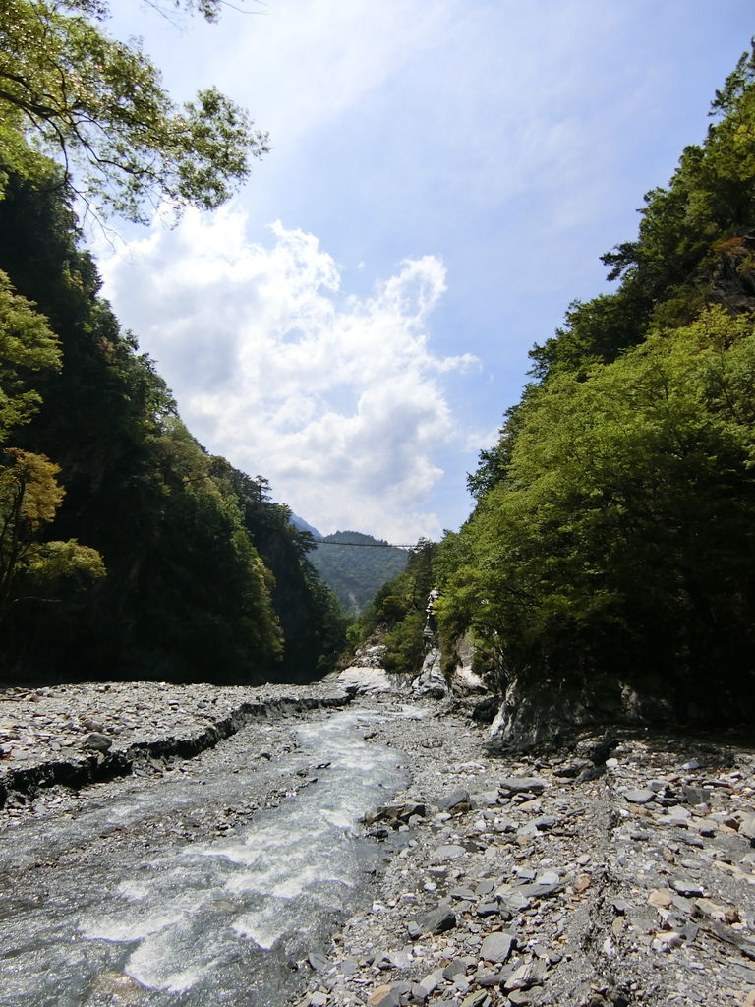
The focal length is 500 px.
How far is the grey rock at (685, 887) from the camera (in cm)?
478.5
